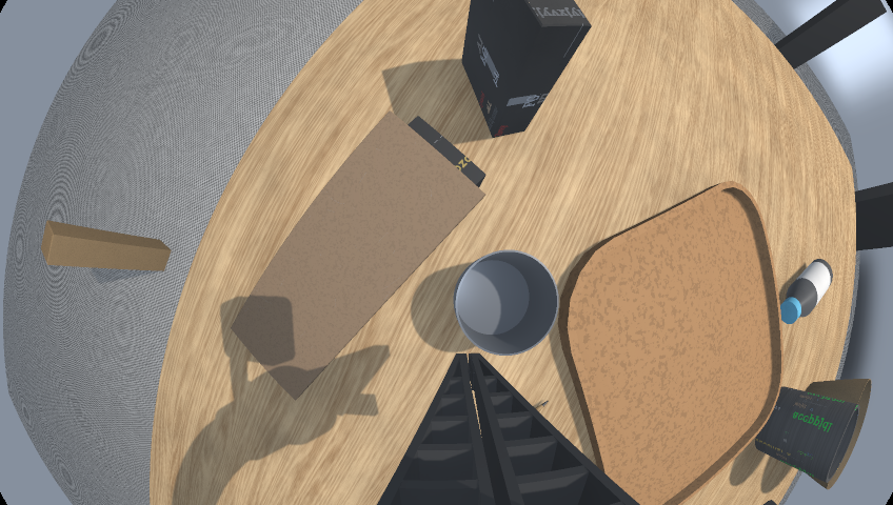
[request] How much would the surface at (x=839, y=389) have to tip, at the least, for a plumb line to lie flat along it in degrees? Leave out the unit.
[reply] 11
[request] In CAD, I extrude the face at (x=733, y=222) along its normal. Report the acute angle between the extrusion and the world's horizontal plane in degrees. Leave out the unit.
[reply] 90
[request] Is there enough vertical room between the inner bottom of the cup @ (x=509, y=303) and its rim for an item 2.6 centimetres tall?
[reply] yep
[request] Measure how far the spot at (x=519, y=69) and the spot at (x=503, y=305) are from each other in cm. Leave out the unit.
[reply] 14.9
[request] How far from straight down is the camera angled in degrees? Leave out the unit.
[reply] 5
